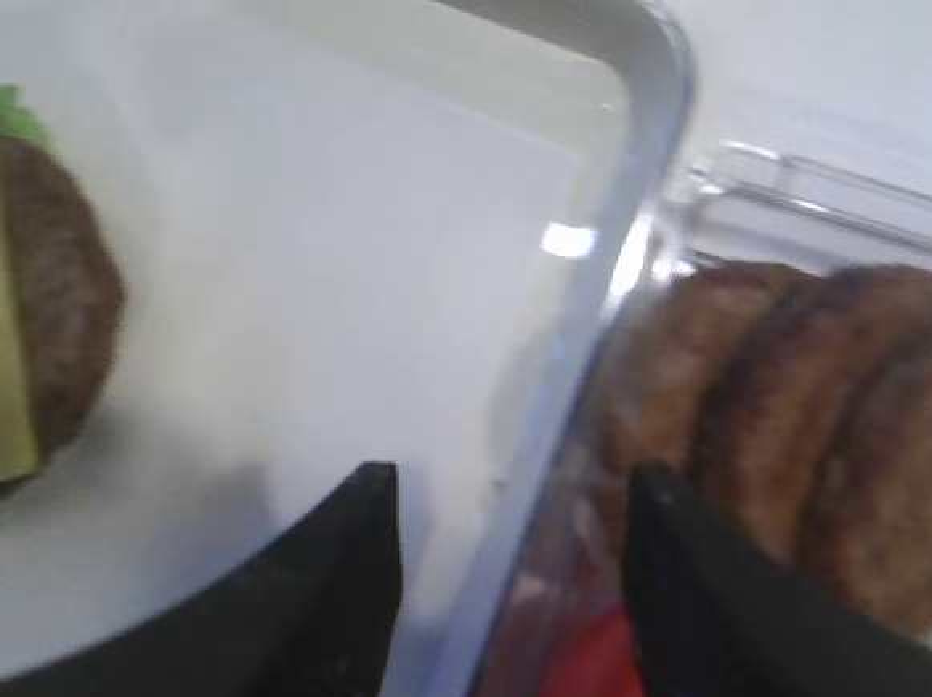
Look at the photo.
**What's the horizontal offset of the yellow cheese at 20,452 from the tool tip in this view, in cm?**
It's 10.9 centimeters to the left.

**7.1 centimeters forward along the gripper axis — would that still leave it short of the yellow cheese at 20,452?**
nope

